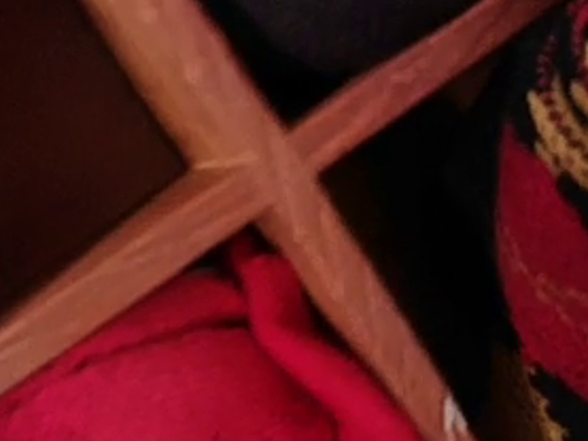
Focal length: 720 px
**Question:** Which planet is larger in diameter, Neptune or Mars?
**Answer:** Neptune is larger

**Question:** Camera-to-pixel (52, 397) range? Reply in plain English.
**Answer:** Somewhere near 5.8 cm.

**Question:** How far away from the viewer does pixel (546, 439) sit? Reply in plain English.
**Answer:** That's 7.5 cm.

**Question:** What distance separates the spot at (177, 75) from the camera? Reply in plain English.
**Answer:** About 5.3 cm from the camera.

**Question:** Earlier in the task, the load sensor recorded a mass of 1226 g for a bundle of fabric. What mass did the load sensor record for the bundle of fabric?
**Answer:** The load sensor recorded a mass of 1226 g.

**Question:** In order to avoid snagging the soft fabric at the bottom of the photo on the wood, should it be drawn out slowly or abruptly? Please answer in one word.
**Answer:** Slowly

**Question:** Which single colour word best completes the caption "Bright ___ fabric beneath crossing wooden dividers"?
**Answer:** Red

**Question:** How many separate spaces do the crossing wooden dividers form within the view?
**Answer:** The crossing dividers form four spaces.

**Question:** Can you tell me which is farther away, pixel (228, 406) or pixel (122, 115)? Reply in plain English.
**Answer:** It's pixel (122, 115).

